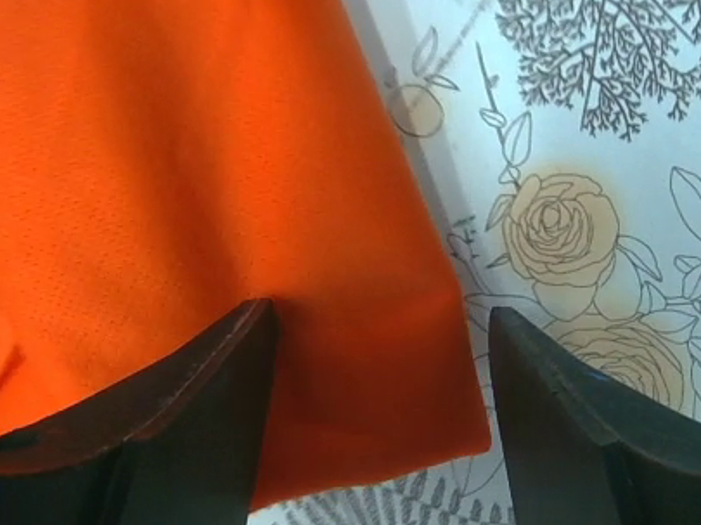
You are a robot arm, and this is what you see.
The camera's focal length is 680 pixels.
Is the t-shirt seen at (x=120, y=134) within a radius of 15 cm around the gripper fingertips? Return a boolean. true
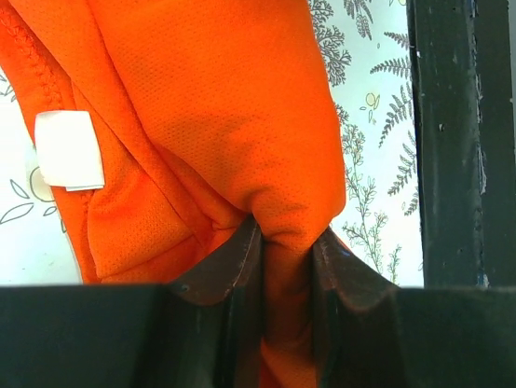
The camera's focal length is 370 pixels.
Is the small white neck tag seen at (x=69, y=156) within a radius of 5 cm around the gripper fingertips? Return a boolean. false
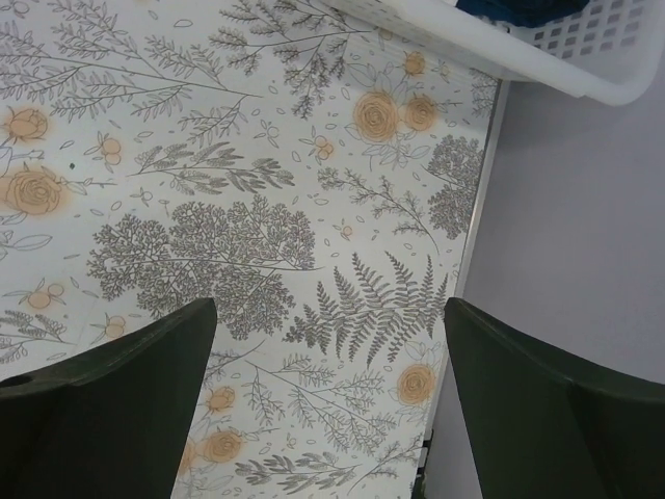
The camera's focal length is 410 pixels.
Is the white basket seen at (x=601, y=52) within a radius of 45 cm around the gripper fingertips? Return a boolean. true
